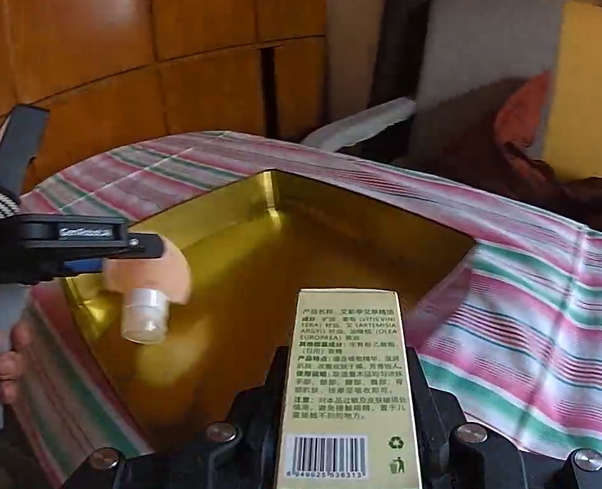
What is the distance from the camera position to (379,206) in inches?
14.48

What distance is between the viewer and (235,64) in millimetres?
1109

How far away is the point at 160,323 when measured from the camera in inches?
11.48

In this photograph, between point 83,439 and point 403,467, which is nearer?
point 403,467

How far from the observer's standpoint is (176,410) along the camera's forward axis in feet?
0.802

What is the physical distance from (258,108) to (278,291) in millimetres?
1032

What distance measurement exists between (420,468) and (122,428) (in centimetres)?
23.2

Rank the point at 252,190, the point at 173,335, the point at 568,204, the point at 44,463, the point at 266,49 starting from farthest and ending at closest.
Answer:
the point at 266,49 → the point at 568,204 → the point at 252,190 → the point at 173,335 → the point at 44,463

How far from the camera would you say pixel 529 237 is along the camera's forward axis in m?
0.382

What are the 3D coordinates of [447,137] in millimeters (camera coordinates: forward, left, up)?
(989, -393, 296)

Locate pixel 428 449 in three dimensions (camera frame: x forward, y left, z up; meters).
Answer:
(0.072, -0.026, -0.043)

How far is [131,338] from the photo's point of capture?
283 millimetres

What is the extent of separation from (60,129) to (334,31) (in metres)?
1.077

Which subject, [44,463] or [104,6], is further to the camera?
[104,6]

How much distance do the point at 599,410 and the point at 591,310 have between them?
11.8cm

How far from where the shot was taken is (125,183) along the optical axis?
2.048 ft

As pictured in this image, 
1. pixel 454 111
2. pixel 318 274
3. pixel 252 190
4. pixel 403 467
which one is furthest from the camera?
pixel 454 111

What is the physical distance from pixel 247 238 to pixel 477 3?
937 mm

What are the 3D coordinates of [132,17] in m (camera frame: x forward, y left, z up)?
(0.793, 0.432, 0.560)

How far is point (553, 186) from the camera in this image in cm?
59.4

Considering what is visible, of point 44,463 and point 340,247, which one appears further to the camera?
point 340,247

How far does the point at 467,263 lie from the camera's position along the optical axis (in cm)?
27.5

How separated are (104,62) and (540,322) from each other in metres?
0.985
